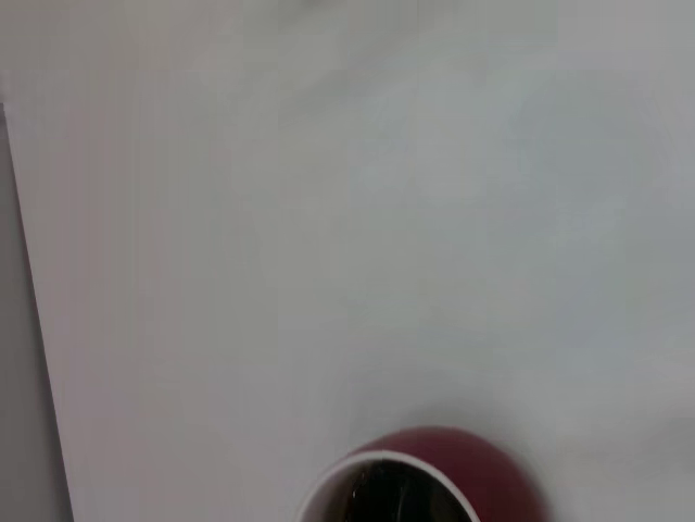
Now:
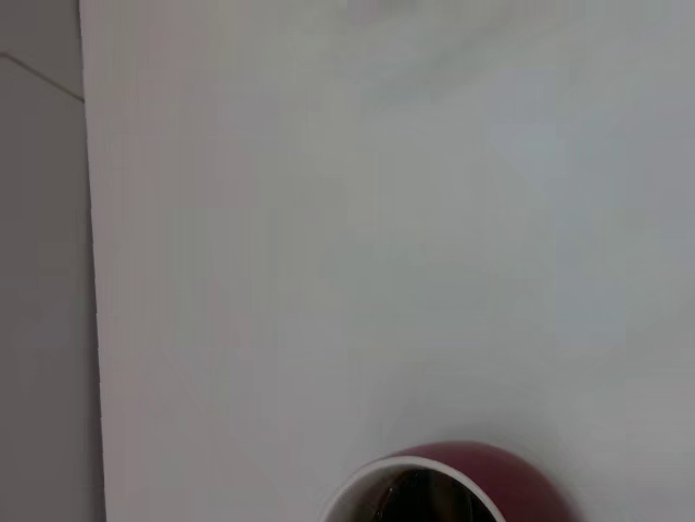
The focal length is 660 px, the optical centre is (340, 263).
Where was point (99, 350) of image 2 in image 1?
[54, 373]
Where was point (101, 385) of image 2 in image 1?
[60, 408]
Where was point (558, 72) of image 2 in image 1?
[477, 65]
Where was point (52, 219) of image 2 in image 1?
out of view
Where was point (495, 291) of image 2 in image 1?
[438, 280]
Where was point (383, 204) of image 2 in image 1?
[324, 204]
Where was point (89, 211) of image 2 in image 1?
[26, 233]
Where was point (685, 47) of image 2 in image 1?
[591, 34]
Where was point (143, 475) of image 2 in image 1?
[114, 492]
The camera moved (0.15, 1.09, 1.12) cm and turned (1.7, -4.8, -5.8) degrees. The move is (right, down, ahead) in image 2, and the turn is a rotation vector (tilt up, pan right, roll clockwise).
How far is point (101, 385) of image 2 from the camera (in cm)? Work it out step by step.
In image 1: (60, 408)
Lens distortion: small
Corrected for the turn = (60, 408) rotated by (-1.7, 4.8, 5.8) degrees = (108, 398)
Shift in y = 398 - 385 = 13 px
Pixels from centre = 398 - 263 = 135 px
Depth = (focal length * move down - pixels from centre * move ahead) / shift = (660 * 1.09 - 135 * 1.12) / 13 = (719.4 - 151.2) / 13 = 568.2 / 13 = 43.7 cm
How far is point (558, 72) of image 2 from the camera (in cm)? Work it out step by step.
In image 1: (477, 65)
Lens distortion: small
Corrected for the turn = (477, 65) rotated by (-1.7, 4.8, 5.8) degrees = (553, 100)
Shift in y = 100 - 72 = 28 px
Pixels from centre = 100 - 263 = -163 px
Depth = (focal length * move down - pixels from centre * move ahead) / shift = (660 * 1.09 - (-163) * 1.12) / 28 = (719.4 - (-182.56)) / 28 = 901.96 / 28 = 32.2 cm
